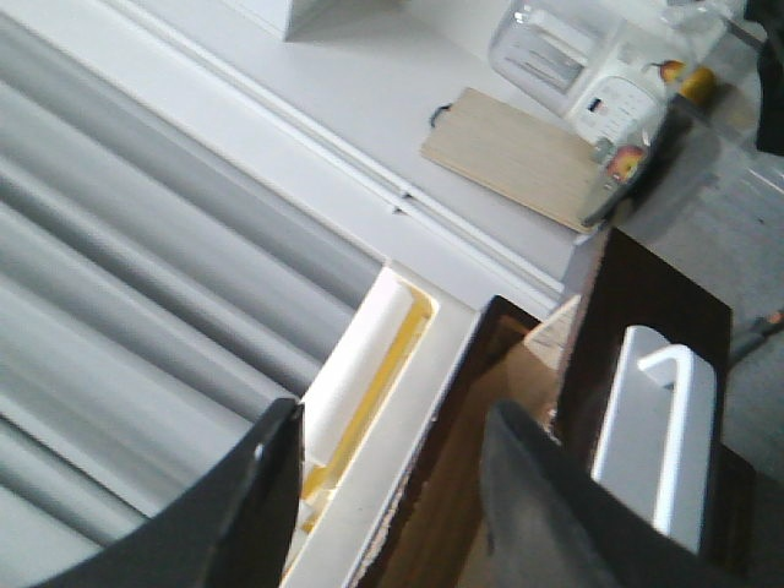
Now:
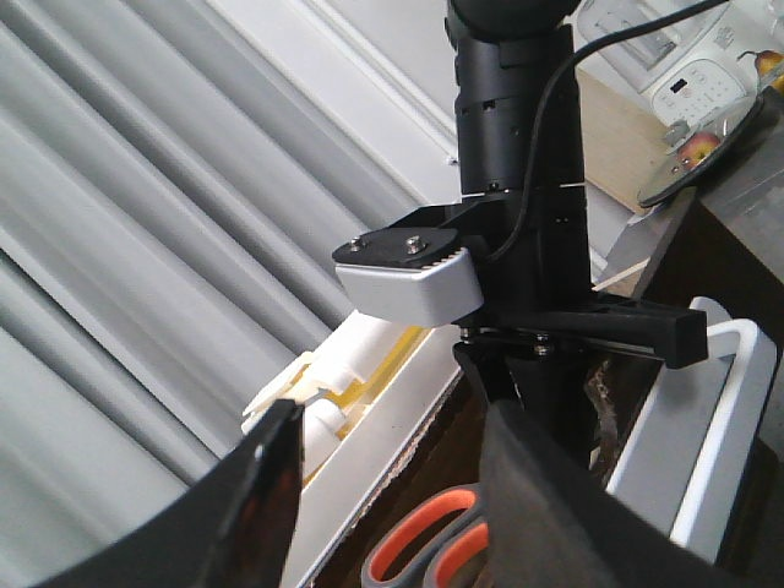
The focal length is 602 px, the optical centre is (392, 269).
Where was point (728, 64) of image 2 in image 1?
[635, 78]
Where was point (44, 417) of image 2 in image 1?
[9, 549]
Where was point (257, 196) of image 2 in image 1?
[205, 277]
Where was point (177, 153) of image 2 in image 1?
[115, 248]
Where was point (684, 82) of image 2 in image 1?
[599, 101]
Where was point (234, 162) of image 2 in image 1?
[176, 246]
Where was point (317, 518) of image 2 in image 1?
out of view
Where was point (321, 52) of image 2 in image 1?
[249, 125]
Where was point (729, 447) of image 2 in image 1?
[682, 484]
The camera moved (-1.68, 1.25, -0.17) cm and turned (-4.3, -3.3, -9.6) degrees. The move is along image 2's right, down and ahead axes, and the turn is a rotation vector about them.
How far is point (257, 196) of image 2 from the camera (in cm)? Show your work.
Match in image 1: (205, 277)
Lens distortion: small
Corrected for the turn = (205, 277) rotated by (4.3, 3.3, 9.6) degrees = (247, 204)
Shift in x = 247 − 257 = -10 px
Pixels from centre = 247 − 392 = -145 px
Depth = (focal length × move right − pixels from centre × move ahead) ÷ shift = (602 × (-1.68) − (-145) × (-0.17)) ÷ (-10) = (-1011.36 − 24.65) ÷ (-10) = -1036.01 ÷ (-10) = 103.6 cm
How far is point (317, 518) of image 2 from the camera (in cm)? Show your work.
Match in image 1: out of view, so can't triangulate
Depth by eye ≈ 29.6 cm
